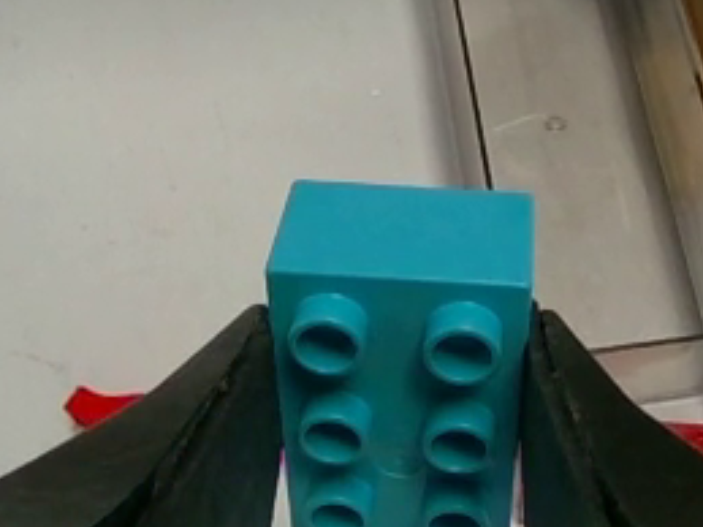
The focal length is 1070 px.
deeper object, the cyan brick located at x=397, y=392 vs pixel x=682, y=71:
Pixel x=682, y=71
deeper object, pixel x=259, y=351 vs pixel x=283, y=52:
Pixel x=283, y=52
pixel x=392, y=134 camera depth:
41.1 cm
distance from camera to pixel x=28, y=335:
38.3 cm
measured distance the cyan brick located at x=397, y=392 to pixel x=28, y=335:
27.2 cm
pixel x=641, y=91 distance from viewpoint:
41.0 cm
